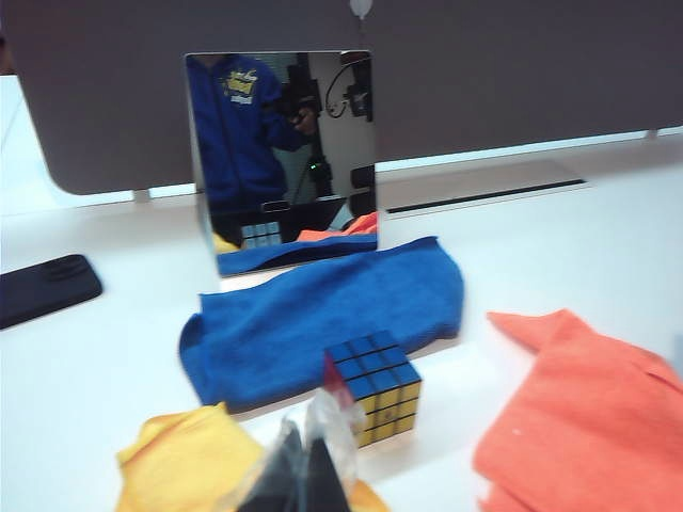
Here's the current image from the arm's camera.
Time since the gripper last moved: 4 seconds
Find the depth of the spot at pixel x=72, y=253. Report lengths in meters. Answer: 0.567 m
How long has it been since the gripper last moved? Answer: 4 seconds
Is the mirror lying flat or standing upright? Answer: The mirror is standing upright.
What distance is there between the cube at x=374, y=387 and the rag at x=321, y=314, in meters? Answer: 0.152 m
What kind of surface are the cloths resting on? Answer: A white tabletop
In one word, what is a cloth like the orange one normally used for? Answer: Cleaning
